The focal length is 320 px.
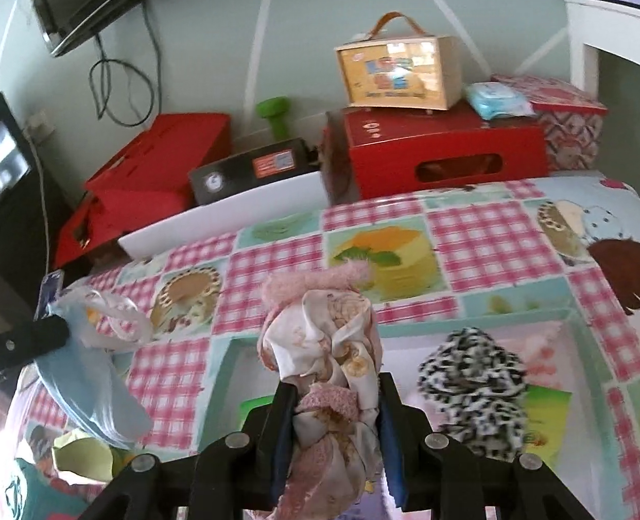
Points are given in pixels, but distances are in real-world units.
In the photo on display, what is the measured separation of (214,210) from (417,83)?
391 millimetres

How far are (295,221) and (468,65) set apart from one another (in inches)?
21.08

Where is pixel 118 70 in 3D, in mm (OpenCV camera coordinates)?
(-488, -478, 550)

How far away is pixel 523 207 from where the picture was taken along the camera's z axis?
0.317 m

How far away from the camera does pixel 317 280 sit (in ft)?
0.386

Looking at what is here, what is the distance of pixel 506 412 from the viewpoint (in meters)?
0.125

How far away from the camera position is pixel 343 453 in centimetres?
8.6

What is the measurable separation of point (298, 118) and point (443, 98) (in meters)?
0.337

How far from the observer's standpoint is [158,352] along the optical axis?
0.320m

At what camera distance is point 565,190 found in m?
0.318

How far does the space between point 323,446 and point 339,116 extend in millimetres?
687

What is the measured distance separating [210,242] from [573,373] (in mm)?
452

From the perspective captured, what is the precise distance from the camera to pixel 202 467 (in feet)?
0.199

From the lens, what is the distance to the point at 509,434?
0.118 m

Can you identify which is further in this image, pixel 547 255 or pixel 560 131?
pixel 560 131

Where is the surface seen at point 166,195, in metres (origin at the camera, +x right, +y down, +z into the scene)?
(-0.249, -0.110, 0.465)

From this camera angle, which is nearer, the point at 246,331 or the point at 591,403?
the point at 591,403

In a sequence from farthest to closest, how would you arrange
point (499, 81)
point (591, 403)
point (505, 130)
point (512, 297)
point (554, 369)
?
point (499, 81), point (505, 130), point (512, 297), point (554, 369), point (591, 403)

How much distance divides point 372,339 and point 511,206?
31.5 cm

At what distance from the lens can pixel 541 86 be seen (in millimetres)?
452

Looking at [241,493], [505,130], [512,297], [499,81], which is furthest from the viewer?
[499,81]

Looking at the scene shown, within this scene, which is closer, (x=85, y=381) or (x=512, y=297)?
(x=85, y=381)

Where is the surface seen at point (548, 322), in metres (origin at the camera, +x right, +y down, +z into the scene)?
(0.178, 0.043, 0.197)
